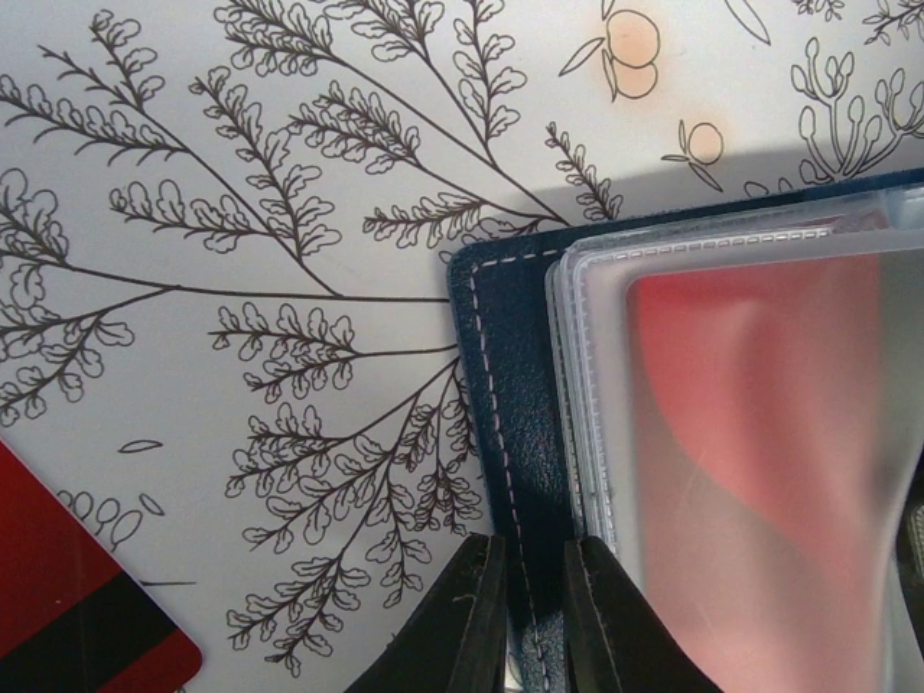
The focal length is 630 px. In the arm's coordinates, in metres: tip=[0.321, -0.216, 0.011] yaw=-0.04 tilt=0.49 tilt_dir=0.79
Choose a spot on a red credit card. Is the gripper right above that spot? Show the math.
Red credit card: pixel (35, 620)
Going straight down, the gripper lands at: (535, 567)
Gap right in the picture ≈ -0.066 m
Gap up in the picture ≈ 0.001 m
Picture right, in the arm's axes = (cos(yaw), sin(yaw)) = (cos(-0.04), sin(-0.04)) = (0.999, -0.040)
Picture up, in the arm's axes = (-sin(yaw), cos(yaw)) = (0.040, 0.999)
Move = gap right · picture right + gap up · picture up = -0.066 · (0.999, -0.040) + 0.001 · (0.040, 0.999) = (-0.066, 0.004) m
Goal = tip + move = (0.321, -0.216) + (-0.066, 0.004) = (0.255, -0.212) m
Length of the move = √((-0.066)² + 0.004²) = 0.066 m
Lined up (within 0.02 m)? 0.066 ≥ 0.02, so no
